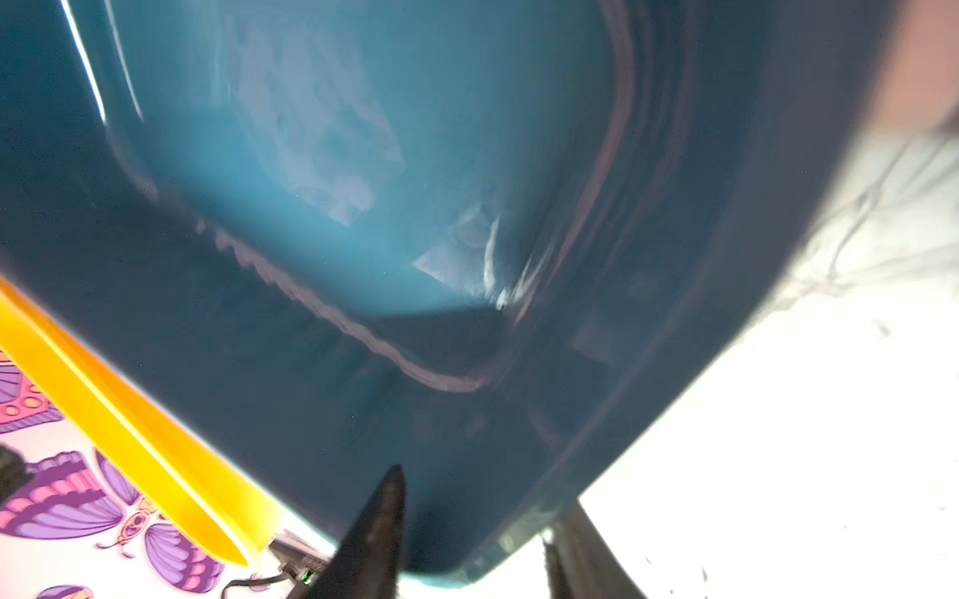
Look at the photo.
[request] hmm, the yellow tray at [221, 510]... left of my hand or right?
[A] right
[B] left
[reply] B
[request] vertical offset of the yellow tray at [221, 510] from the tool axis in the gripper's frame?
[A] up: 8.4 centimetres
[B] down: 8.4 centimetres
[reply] B
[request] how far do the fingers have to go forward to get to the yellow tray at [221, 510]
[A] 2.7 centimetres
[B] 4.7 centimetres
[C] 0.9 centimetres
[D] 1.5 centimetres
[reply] B
